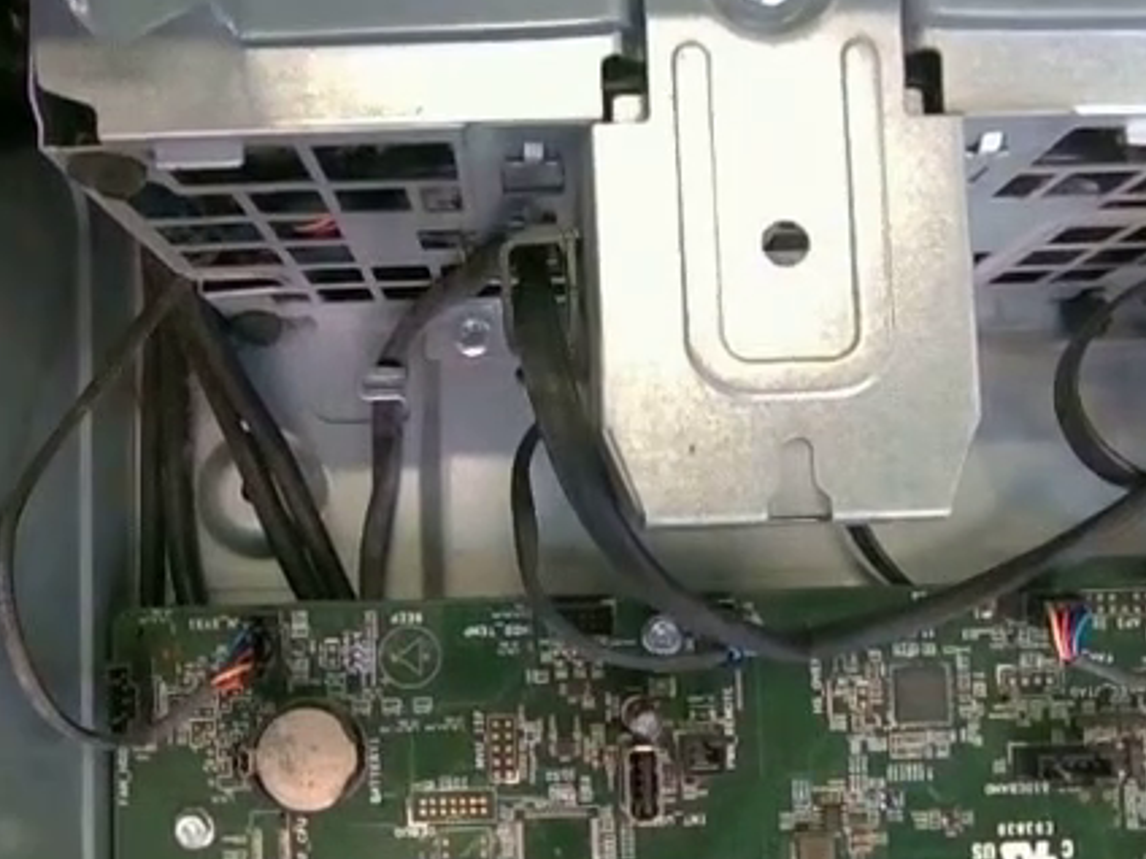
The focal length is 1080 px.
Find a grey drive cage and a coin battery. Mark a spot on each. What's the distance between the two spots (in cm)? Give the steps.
Grey drive cage: pixel (782, 187), depth ≈ 13.8 cm
Coin battery: pixel (309, 752), depth ≈ 20.8 cm
Difference across the image ≈ 11.5 cm
Depth difference = 20.8 - 13.8 = 7.0 cm
Straight-line distance = sqrt(difference across the image^2 + depth difference^2) = sqrt(11.5^2 + 7.0^2) = 13.5 cm
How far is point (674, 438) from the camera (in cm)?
13.6
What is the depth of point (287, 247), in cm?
18.9
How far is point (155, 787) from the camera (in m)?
0.214
